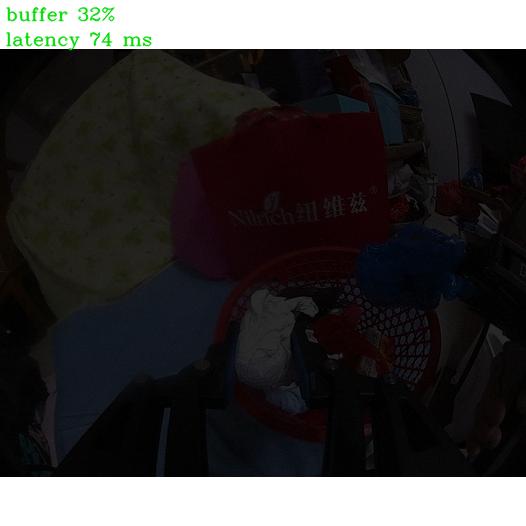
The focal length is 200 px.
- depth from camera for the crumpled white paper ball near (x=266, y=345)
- 10.3 cm.
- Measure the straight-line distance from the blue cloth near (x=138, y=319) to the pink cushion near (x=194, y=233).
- 30.0 cm.
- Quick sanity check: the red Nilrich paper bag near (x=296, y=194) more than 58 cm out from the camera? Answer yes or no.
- No.
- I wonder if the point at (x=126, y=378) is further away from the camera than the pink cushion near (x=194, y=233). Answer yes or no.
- No.
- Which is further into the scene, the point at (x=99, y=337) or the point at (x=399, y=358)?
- The point at (x=99, y=337).
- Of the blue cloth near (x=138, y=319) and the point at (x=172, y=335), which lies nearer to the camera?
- The point at (x=172, y=335).
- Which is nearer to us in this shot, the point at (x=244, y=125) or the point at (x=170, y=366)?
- The point at (x=170, y=366).
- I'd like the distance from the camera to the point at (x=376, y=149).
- 22.4 cm.
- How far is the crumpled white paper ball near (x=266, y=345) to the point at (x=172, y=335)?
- 37.7 cm.
